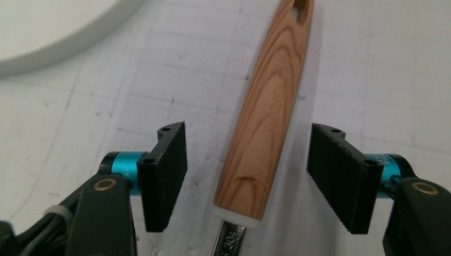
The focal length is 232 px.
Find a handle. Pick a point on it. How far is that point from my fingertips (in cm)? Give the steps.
Where the fingertips would meet: at (245, 143), depth: about 11.4 cm
Handle: at (266, 123), depth: about 9.5 cm
Forward = object depth - fingertip depth = 9.5 - 11.4 = -1.9 cm
Right of the fingertips: about 0.7 cm
Down from the fingertips: about -0.9 cm
Straight-line distance = sqrt(forward^2 + right^2 + down^2) = sqrt((-1.9)^2 + 0.7^2 + (-0.9)^2) = 2.2 cm
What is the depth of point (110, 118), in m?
0.121
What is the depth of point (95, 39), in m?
0.130
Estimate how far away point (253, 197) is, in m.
0.088
